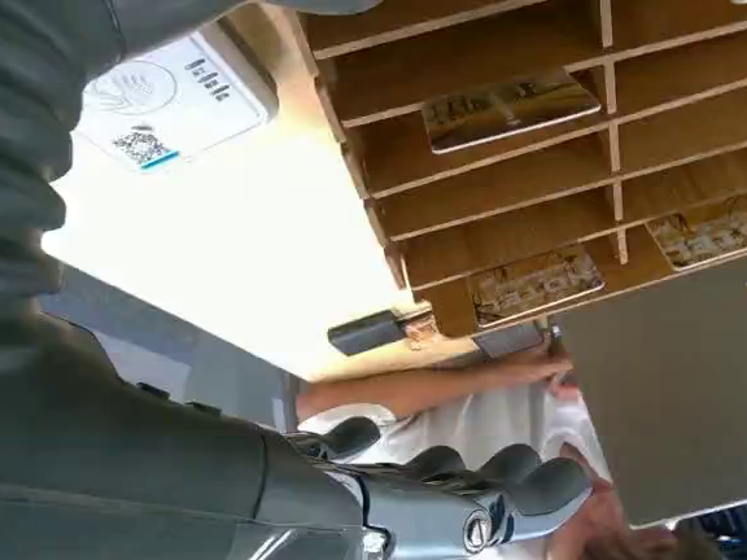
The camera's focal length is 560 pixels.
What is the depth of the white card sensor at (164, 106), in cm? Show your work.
Real size ≈ 8.5 cm
Edges: (89, 140), (254, 66)
Size in the image = √((254 − 89)² + (140 − 66)²) = 181 px
Depth = focal length × real size / size in the image = 560 × 8.5 / 181 = 26.3 cm
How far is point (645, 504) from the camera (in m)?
0.352
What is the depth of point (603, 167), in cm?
23.4
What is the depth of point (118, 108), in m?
0.246
